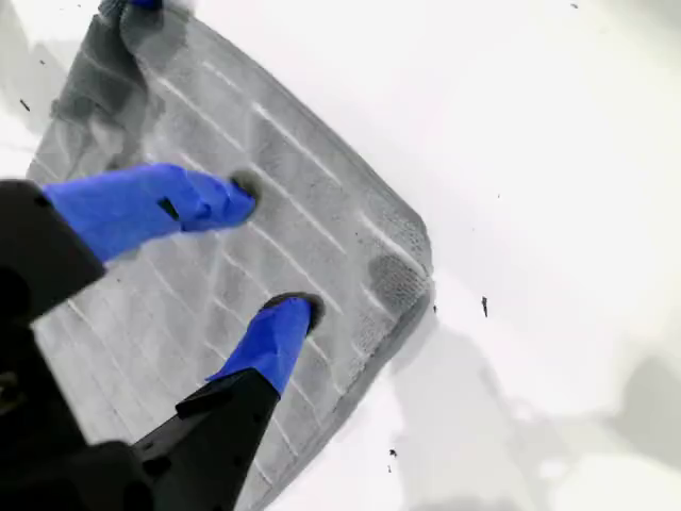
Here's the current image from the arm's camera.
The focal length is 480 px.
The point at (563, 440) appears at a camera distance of 7.5 inches.
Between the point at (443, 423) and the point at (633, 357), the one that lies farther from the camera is the point at (443, 423).
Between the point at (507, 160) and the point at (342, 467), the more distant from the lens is the point at (342, 467).
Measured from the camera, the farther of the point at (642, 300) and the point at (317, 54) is the point at (317, 54).
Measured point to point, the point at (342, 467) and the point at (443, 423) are 2.4 inches apart.
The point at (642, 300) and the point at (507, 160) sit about 2.8 inches from each other.
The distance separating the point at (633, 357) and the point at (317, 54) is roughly 7.1 inches.
